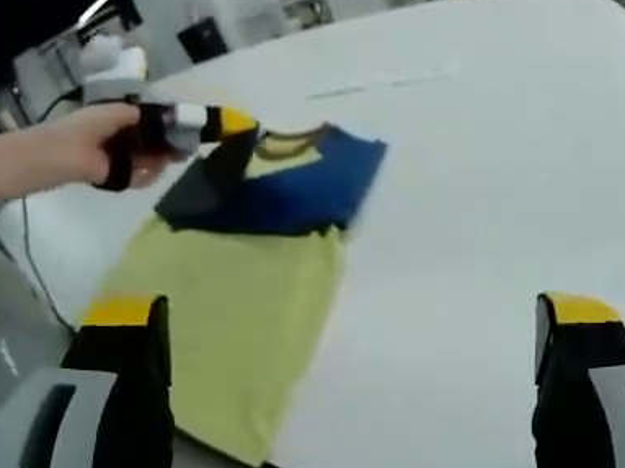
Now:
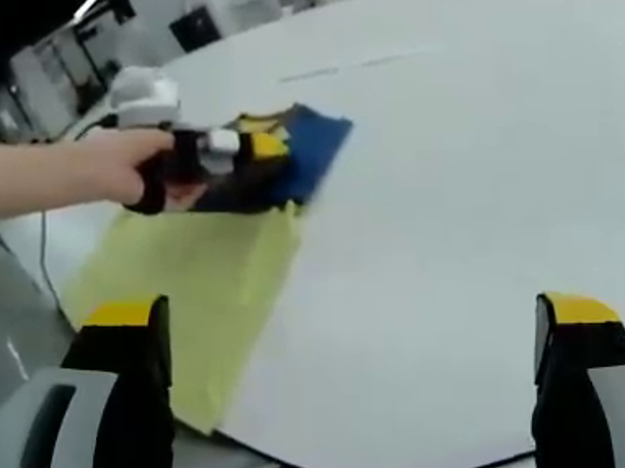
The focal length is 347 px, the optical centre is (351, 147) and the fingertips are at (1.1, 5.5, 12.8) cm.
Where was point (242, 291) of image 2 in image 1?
[286, 317]
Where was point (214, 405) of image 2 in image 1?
[263, 438]
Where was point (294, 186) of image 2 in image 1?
[334, 209]
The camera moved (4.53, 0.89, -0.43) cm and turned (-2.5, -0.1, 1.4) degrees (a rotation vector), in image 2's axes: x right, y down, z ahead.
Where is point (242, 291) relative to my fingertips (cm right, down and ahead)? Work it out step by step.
Same point in image 1: (286, 317)
Lens distortion: too large to triangulate
Estimated depth ≈ 28.6 cm
Right of the camera ≈ -9.9 cm
Down from the camera ≈ 13.1 cm
Offset = (right, down, depth) − fingertips = (-9.9, 13.1, 28.6) − (1.1, 5.5, 12.8) = (-11.0, 7.6, 15.8) cm
Between the fingers? no
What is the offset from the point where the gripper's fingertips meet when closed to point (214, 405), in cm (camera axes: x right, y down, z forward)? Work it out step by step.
Same point in image 1: (263, 438)
Lens distortion: too large to triangulate
Estimated depth ≈ 19.6 cm
Right of the camera ≈ -10.5 cm
Down from the camera ≈ 19.8 cm
Offset = (right, down, depth) − fingertips = (-10.5, 19.8, 19.6) − (1.1, 5.5, 12.8) = (-11.6, 14.3, 6.8) cm
Between the fingers? no
